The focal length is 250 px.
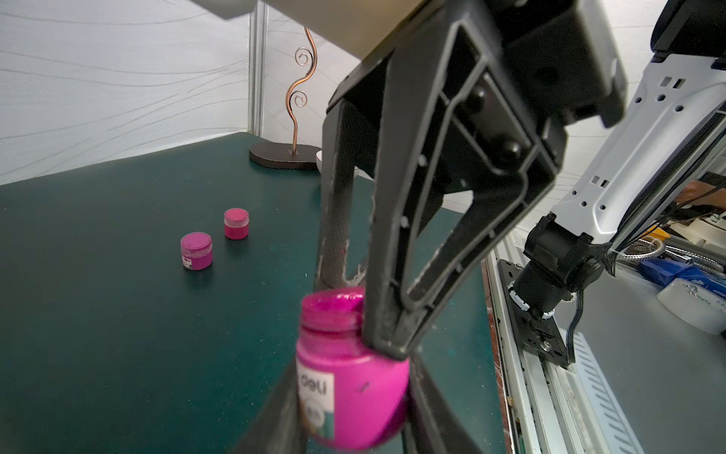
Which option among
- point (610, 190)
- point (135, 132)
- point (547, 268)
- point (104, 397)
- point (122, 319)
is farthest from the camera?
point (135, 132)

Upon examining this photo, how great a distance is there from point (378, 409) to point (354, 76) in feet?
0.361

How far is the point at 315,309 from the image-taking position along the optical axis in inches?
2.93

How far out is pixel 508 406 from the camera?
29.5 centimetres

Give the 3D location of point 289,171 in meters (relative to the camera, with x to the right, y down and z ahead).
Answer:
(-0.170, -0.109, 0.619)

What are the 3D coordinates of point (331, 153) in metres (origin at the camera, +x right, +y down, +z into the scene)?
(-0.011, -0.025, 0.104)

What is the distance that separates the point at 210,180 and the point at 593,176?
61.5 centimetres

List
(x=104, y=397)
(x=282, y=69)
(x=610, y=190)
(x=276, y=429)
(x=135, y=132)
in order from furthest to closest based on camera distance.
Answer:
1. (x=282, y=69)
2. (x=135, y=132)
3. (x=610, y=190)
4. (x=104, y=397)
5. (x=276, y=429)

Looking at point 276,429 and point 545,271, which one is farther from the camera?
point 545,271

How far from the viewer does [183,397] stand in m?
0.214

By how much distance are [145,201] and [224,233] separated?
0.470 feet

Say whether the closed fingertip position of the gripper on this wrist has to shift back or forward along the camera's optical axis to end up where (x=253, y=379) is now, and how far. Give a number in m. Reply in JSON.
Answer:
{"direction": "forward", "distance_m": 0.143}

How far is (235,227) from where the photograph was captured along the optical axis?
373 mm

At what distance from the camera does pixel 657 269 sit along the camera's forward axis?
59.9cm

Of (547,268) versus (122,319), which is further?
(547,268)

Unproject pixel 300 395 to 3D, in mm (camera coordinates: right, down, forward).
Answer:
(-17, 47, 73)

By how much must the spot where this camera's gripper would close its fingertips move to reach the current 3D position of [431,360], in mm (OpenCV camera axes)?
(85, 106, 206)

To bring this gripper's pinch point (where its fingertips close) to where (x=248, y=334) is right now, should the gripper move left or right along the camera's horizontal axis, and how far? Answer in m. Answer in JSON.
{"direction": "left", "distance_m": 0.118}

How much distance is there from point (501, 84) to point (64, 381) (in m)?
0.345

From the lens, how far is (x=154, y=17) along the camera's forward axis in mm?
470

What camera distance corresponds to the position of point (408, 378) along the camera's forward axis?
0.080 m

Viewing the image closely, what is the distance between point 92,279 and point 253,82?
2.078ft

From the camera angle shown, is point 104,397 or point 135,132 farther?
point 135,132

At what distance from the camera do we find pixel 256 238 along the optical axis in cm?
39.8

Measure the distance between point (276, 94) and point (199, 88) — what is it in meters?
0.208

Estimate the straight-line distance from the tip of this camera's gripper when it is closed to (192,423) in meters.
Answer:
0.198

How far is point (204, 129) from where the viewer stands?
0.652 m
